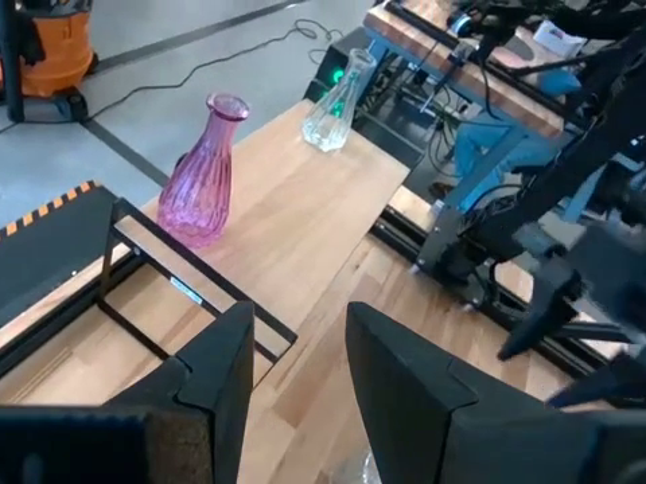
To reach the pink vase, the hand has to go left.
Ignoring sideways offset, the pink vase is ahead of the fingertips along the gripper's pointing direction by 294 millimetres.
